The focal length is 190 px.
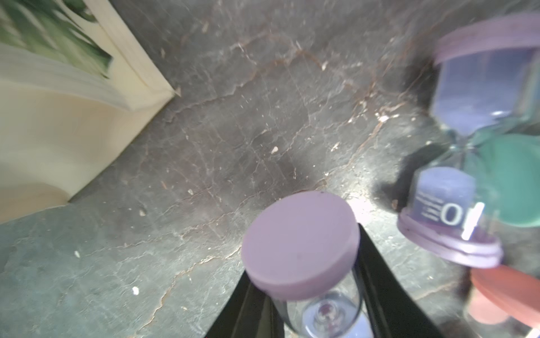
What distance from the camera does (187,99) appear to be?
0.119 meters

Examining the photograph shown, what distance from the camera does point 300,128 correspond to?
0.126m

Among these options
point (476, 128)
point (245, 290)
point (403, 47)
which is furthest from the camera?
point (403, 47)

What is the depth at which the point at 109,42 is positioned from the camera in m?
0.111

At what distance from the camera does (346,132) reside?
0.424ft

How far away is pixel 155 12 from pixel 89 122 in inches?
2.92

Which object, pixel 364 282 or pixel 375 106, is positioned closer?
pixel 364 282

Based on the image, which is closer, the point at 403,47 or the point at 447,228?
the point at 447,228

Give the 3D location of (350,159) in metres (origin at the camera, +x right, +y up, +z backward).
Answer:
(0.055, 0.003, -0.131)

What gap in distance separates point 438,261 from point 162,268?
19.6 centimetres

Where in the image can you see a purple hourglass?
[298,240]

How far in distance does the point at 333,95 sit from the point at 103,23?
0.476ft

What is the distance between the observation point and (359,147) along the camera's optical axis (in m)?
0.131

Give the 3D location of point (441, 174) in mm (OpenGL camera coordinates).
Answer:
(95, -6, -105)

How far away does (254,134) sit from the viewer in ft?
0.408

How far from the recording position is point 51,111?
0.316ft

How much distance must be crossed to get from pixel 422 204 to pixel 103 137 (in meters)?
0.197

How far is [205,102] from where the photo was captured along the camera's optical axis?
4.73 inches
